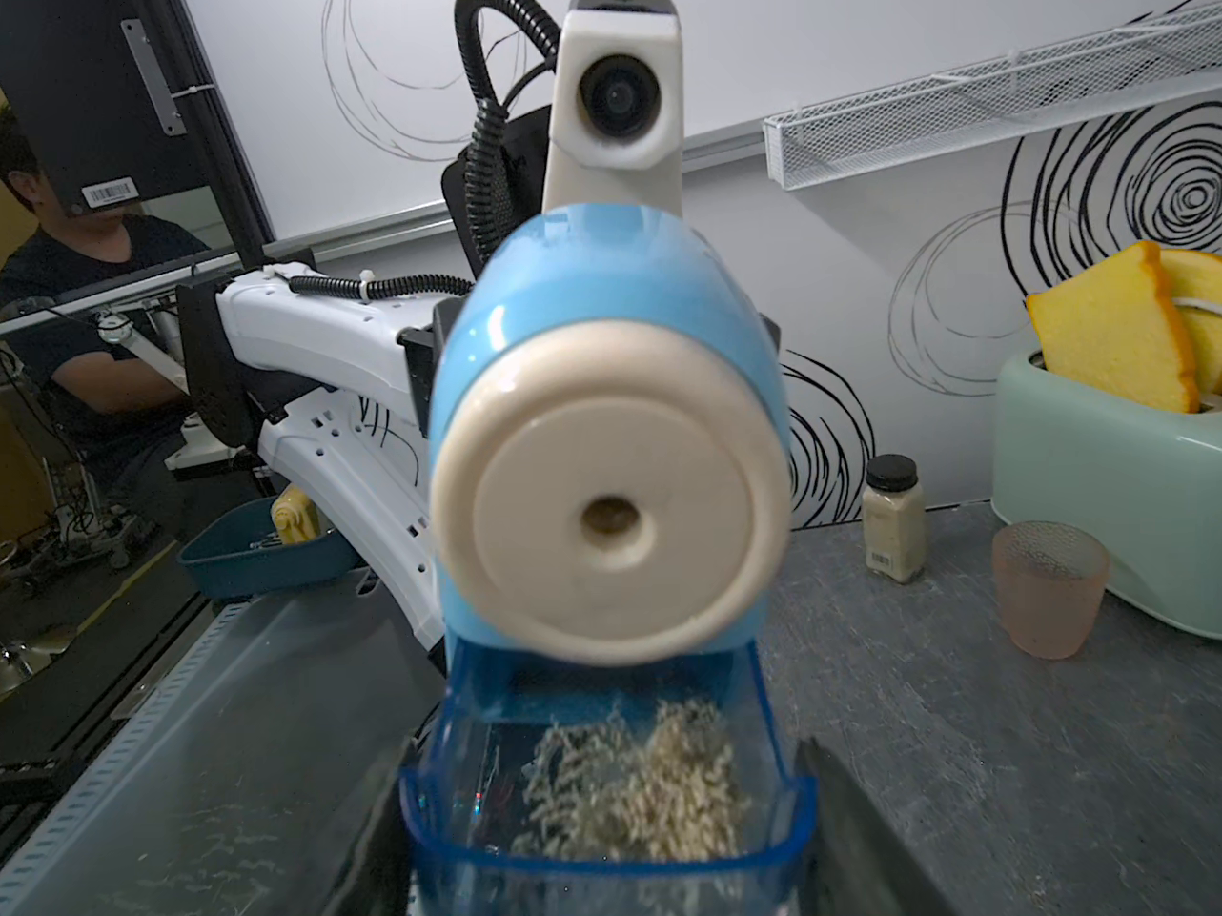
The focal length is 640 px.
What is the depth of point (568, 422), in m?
0.079
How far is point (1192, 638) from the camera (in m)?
0.484
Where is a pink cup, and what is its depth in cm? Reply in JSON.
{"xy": [1048, 587], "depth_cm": 47.0}
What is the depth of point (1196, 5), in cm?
55.9
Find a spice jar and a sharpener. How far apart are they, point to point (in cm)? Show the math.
Spice jar: pixel (895, 530), depth ≈ 57.9 cm
Sharpener: pixel (604, 401), depth ≈ 7.8 cm
Offset in the image plane ≈ 28.3 cm
Depth offset = 57.9 − 7.8 = 50.1 cm
Total distance = √(offset in the image plane² + depth offset²) = √(28.3² + 50.1²) = 57.5 cm
